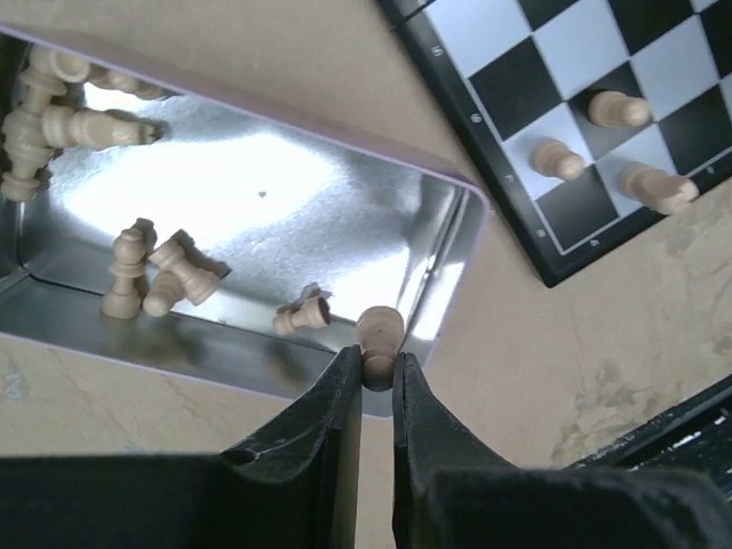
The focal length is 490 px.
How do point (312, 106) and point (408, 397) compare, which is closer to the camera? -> Point (408, 397)
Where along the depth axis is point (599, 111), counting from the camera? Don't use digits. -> Eight inches
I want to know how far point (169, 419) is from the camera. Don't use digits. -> Eleven inches
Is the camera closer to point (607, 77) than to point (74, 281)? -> Yes
